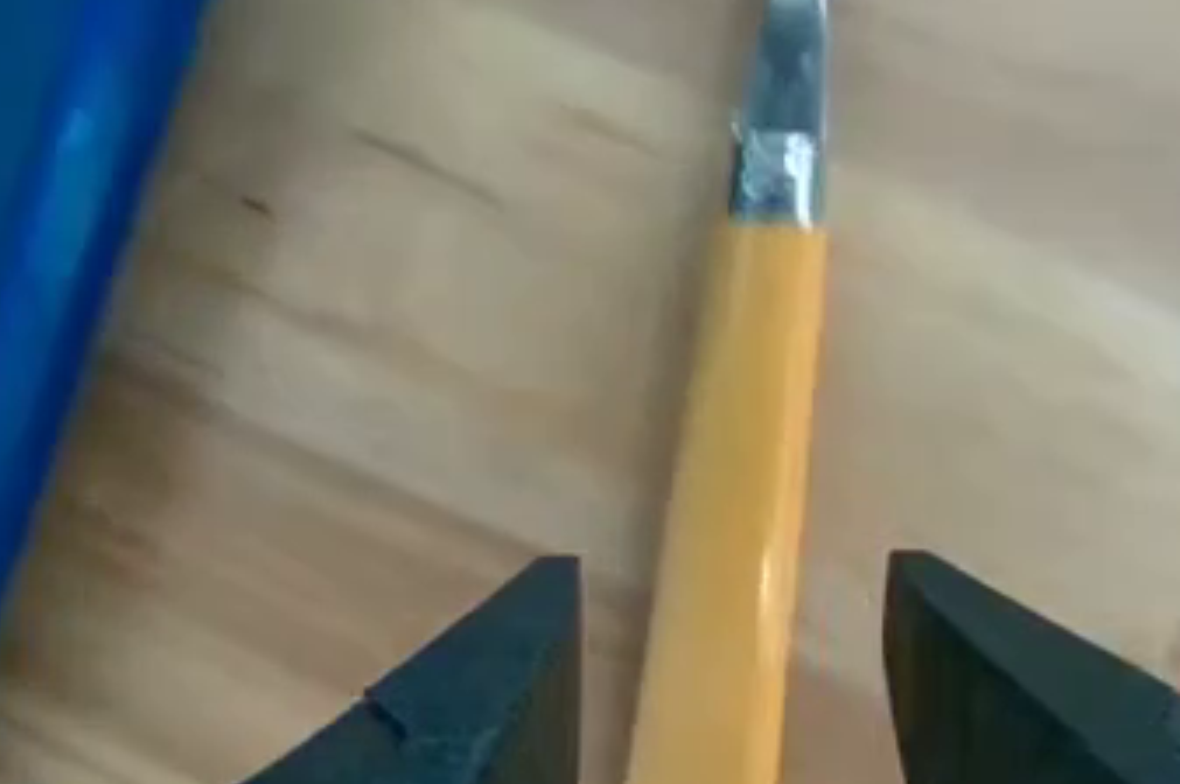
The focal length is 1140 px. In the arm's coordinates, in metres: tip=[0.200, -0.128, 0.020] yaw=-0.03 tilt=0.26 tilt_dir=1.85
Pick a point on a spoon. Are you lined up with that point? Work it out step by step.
Spoon: pixel (730, 544)
Spot straight below the gripper: (746, 534)
Gap right in the picture ≈ -0.002 m
Gap up in the picture ≈ -0.001 m
Picture right, in the arm's axes = (cos(yaw), sin(yaw)) = (cos(-0.03), sin(-0.03)) = (1.000, -0.030)
Picture up, in the arm's axes = (-sin(yaw), cos(yaw)) = (0.030, 1.000)
Move = gap right × picture right + gap up × picture up = -0.002 × (1.000, -0.030) + (-0.001) × (0.030, 1.000) = (-0.002, -0.001) m
New position = tip + move = (0.200, -0.128) + (-0.002, -0.001) = (0.198, -0.129) m
Length of the move = √((-0.002)² + (-0.001)²) = 0.002 m
Lined up (within 0.02 m)? 0.002 < 0.02, so yes
